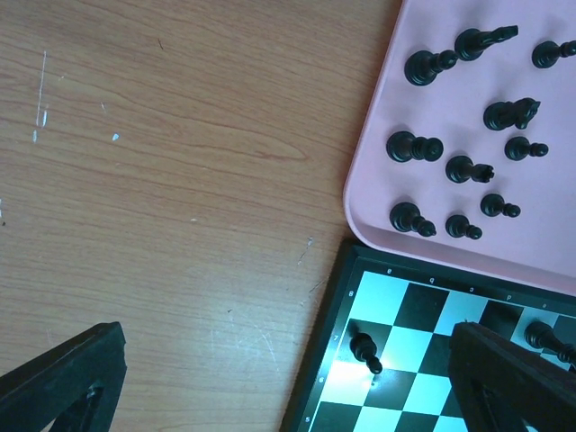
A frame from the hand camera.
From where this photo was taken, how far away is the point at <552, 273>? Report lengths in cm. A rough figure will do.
Roughly 26 cm
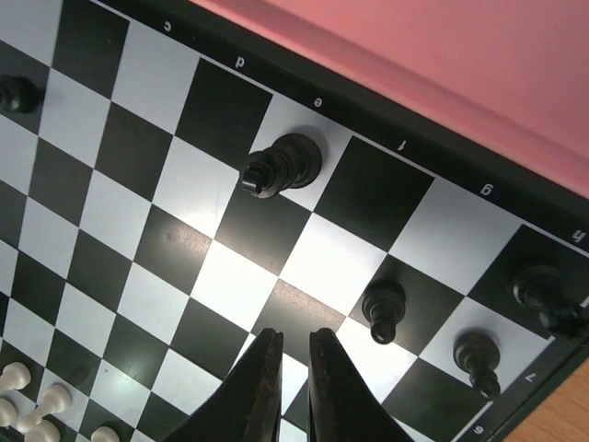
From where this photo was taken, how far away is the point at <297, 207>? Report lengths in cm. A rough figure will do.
Roughly 14 cm
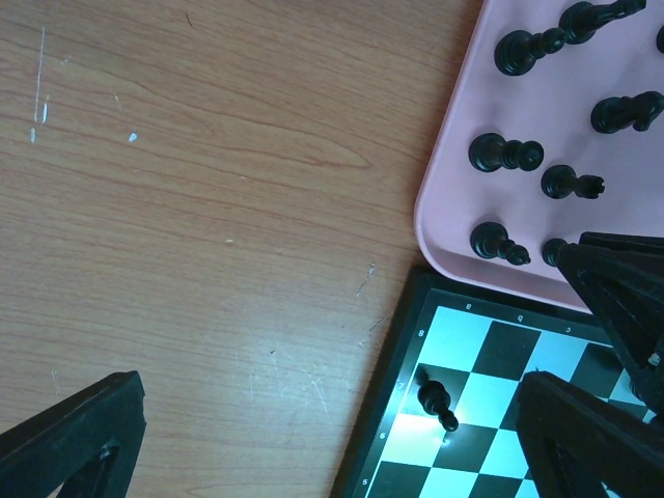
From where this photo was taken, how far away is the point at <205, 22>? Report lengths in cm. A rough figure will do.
Roughly 17 cm
